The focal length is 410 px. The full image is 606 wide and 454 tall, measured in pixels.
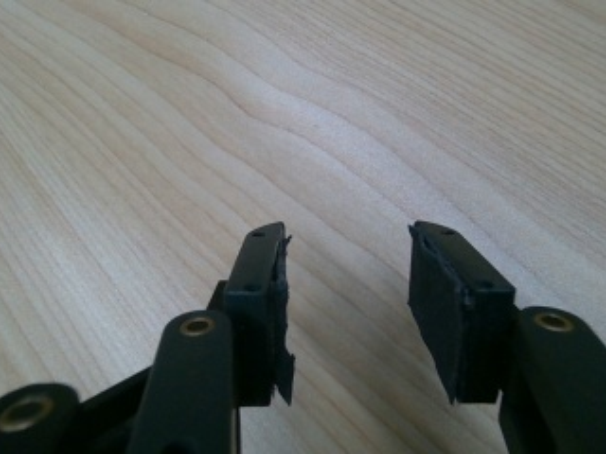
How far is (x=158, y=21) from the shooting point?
16.8 cm

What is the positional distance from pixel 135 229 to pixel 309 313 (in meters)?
0.06

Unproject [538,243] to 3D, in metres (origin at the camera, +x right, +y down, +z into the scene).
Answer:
(0.069, 0.005, 0.117)

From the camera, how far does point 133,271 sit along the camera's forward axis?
5.09 inches

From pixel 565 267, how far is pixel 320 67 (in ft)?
0.34

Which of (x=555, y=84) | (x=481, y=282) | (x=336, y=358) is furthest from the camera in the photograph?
(x=555, y=84)

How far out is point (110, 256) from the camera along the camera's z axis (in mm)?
132

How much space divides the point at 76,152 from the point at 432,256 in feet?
0.43

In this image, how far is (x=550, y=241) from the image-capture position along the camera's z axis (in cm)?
11.7

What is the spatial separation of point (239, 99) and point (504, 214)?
0.318 feet

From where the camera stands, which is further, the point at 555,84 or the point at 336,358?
the point at 555,84

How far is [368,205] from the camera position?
0.13 m

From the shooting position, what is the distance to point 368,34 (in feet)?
0.50

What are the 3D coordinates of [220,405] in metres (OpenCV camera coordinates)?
(-0.010, 0.023, 0.053)

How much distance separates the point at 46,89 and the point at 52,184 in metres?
0.04

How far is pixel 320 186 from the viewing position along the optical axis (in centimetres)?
13.2

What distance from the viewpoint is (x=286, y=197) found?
0.434ft

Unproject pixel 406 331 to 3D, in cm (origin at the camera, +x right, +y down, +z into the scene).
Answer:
(2.9, 2.9, 11.3)

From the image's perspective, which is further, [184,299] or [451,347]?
[184,299]

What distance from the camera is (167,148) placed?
144 millimetres

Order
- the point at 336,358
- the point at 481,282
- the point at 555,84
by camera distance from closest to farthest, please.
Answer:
1. the point at 481,282
2. the point at 336,358
3. the point at 555,84

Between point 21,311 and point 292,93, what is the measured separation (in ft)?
0.37
